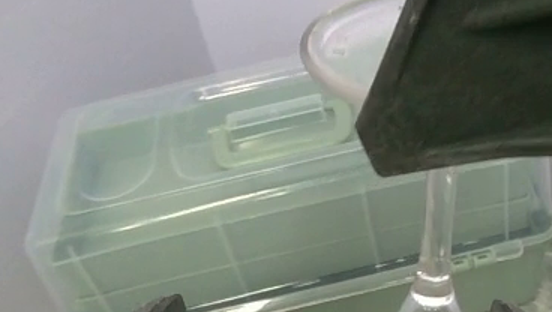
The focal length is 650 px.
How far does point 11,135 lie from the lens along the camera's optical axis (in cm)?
62.2

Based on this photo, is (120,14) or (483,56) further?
(120,14)

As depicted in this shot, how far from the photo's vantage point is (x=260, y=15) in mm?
757

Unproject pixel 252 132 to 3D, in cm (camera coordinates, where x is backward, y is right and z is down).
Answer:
(-54.1, -1.7, -1.8)

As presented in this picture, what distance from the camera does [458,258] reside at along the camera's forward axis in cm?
51.1

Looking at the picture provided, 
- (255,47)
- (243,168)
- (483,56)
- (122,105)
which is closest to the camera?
(483,56)

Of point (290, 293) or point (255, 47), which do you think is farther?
point (255, 47)

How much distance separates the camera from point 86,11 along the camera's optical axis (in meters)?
0.675

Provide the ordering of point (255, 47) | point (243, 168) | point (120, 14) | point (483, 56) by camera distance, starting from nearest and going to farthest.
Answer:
point (483, 56) < point (243, 168) < point (120, 14) < point (255, 47)

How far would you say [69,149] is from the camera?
0.595 meters

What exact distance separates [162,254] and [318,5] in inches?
13.28

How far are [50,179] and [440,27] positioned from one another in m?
0.504

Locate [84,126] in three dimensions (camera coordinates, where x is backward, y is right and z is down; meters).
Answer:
(-0.617, -0.169, -0.024)

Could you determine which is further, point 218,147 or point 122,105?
point 122,105

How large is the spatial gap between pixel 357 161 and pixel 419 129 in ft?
1.209

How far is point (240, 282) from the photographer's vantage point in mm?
524

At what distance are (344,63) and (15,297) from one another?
1.862ft

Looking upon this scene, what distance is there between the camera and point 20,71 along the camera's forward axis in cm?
62.4

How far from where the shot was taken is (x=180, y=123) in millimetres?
577

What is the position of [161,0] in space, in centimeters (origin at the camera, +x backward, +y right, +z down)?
(-75.6, -12.1, -16.7)

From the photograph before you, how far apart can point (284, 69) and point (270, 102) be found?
4.9cm

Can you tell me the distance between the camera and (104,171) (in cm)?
55.1

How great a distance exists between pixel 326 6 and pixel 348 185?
0.932ft
